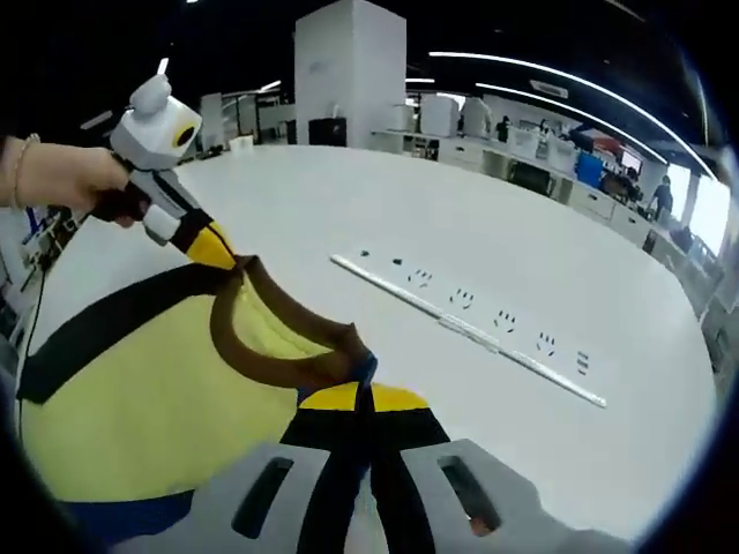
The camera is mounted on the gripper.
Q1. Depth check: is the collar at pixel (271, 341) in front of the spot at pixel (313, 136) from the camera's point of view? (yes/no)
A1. yes

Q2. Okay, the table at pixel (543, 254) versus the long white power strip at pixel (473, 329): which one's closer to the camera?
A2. The long white power strip is closer to the camera.

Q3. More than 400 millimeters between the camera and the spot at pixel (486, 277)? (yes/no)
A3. no

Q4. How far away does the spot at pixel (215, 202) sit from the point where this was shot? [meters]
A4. The spot at pixel (215, 202) sits about 0.403 meters away.

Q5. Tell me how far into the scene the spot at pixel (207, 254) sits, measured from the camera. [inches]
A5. Roughly 7.0 inches.

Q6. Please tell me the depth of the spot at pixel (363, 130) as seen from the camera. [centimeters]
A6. Looks like 232.7 centimeters.

